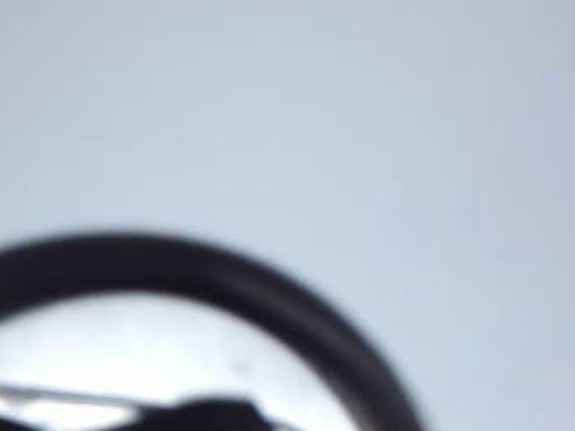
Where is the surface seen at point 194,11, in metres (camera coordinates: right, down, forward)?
(-0.047, -0.103, 0.391)

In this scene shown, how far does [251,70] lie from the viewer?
34.9cm

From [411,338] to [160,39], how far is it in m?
0.21

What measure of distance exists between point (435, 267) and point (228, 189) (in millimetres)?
83

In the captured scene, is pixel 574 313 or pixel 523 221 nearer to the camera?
pixel 574 313

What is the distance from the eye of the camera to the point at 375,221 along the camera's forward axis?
10.79 inches

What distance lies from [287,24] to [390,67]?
62 millimetres

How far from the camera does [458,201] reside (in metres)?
0.28

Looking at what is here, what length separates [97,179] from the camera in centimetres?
29.9

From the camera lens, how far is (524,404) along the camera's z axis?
0.22m

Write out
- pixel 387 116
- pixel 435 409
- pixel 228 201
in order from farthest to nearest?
1. pixel 387 116
2. pixel 228 201
3. pixel 435 409

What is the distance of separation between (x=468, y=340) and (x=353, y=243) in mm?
53

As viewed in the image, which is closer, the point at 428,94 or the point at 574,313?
the point at 574,313

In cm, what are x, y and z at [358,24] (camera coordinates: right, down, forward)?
(3.3, -9.0, 37.1)

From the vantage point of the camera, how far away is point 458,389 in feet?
0.73

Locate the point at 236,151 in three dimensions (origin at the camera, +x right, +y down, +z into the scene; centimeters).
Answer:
(-2.0, -2.5, 30.7)

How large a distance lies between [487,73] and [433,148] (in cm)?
5.6

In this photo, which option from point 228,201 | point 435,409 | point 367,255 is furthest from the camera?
point 228,201

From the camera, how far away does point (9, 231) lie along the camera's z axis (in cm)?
28.0

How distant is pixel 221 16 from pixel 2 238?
0.549 feet

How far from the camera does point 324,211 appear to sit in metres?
0.28

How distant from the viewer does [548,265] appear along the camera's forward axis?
25.4cm
